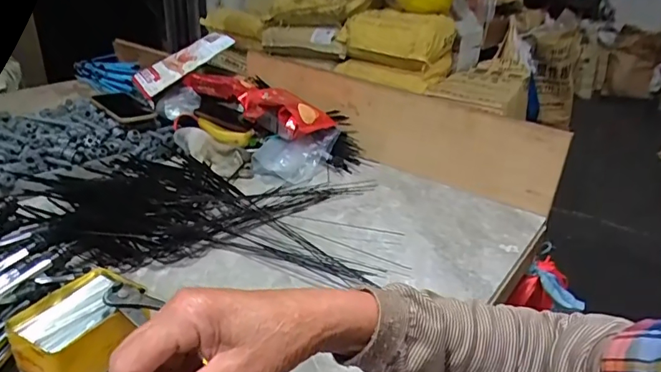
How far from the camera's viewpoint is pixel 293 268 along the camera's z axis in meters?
0.633

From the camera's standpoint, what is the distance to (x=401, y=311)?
338mm

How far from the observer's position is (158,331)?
0.270 metres

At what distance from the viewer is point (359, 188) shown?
0.838 m

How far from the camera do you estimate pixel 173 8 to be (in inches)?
87.45

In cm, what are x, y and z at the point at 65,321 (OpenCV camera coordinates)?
(-25.6, 13.1, 47.2)

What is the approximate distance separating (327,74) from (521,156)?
0.360m

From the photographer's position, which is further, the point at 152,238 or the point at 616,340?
the point at 152,238

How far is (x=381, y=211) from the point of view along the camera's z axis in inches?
30.93

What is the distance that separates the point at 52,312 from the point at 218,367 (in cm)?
29.0

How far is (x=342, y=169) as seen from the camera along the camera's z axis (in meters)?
0.892

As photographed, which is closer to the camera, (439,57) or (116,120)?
(116,120)

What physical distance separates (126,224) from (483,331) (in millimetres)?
467

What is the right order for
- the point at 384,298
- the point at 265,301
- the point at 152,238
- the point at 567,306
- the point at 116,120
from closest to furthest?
the point at 265,301, the point at 384,298, the point at 152,238, the point at 567,306, the point at 116,120

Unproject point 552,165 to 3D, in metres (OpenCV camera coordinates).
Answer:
(0.349, -0.033, 0.770)

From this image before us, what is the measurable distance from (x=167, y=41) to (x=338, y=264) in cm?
213.6

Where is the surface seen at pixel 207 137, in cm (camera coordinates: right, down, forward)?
(-22.7, -8.9, 90.3)

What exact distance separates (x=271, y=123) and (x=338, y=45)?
104.9cm

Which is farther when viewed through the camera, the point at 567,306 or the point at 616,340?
the point at 567,306

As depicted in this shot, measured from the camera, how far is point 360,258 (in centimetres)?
66.1

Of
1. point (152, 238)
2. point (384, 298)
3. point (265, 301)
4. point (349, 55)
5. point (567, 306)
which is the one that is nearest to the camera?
point (265, 301)

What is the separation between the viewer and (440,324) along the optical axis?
1.113 ft

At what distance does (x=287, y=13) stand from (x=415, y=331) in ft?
5.924
